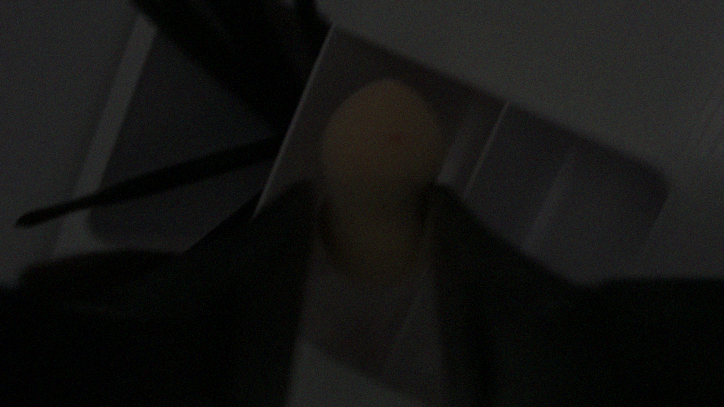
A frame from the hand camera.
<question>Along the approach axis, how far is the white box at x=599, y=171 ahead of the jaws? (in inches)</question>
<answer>Approximately 1.8 in.</answer>
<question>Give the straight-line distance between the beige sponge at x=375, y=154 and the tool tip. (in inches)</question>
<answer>My estimate: 0.9 in.</answer>
